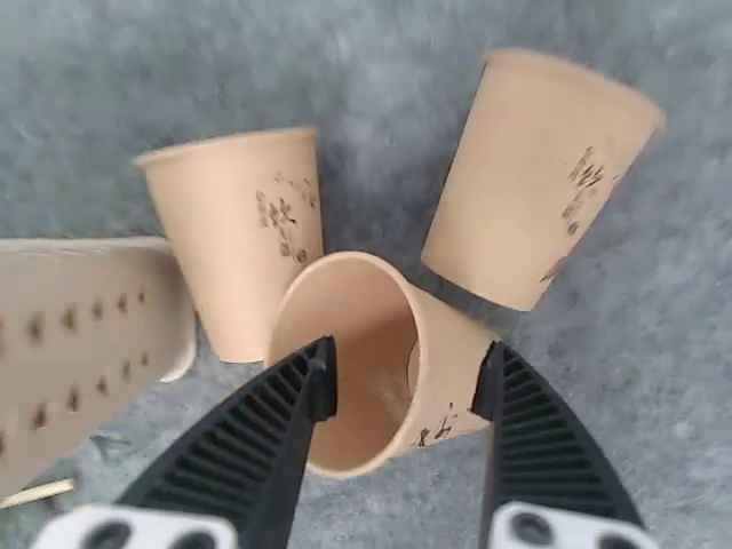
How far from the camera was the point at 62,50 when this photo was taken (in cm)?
25.5

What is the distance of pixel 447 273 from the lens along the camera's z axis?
0.205m

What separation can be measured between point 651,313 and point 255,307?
7.28 inches

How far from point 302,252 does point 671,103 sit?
18.6cm

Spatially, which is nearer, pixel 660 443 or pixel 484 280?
pixel 484 280

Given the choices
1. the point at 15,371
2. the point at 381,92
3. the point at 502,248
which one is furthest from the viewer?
the point at 381,92

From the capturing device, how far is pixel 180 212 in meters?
0.194

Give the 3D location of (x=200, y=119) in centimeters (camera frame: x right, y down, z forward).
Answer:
(-8.6, -7.6, 25.1)

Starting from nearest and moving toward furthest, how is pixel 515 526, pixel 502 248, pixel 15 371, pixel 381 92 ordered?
pixel 515 526
pixel 15 371
pixel 502 248
pixel 381 92

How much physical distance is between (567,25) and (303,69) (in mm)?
126

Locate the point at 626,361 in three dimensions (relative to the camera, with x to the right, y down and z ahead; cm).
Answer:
(12.0, 4.2, 25.0)

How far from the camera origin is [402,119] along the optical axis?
24.7cm

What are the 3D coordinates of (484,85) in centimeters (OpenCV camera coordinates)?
(4.1, -7.4, 20.2)

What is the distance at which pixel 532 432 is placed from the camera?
0.097 metres

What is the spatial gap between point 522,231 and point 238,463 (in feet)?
0.450

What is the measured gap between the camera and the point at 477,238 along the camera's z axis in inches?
7.75

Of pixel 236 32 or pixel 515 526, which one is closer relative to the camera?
pixel 515 526

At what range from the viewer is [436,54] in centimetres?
24.6

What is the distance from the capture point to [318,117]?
248mm

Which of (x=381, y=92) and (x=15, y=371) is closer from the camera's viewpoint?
(x=15, y=371)

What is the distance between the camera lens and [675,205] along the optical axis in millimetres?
245

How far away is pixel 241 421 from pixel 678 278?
0.226m
